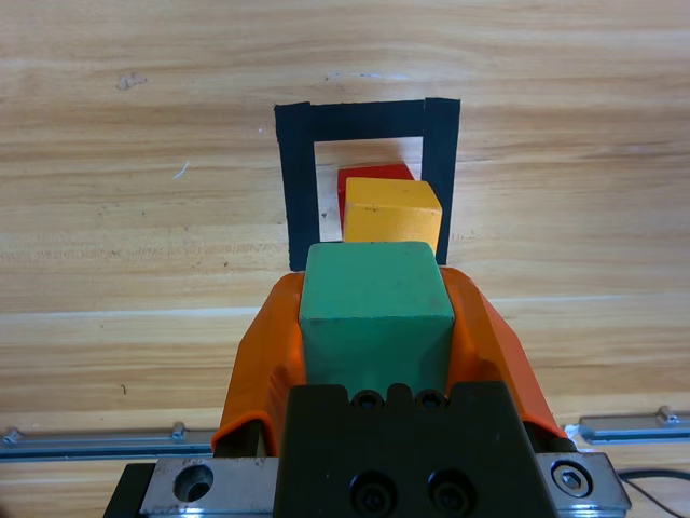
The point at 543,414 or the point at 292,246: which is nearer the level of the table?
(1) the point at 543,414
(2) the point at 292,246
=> (2)
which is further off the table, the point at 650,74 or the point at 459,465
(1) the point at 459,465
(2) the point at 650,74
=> (1)
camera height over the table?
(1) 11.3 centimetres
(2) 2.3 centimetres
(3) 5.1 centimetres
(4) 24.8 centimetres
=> (4)
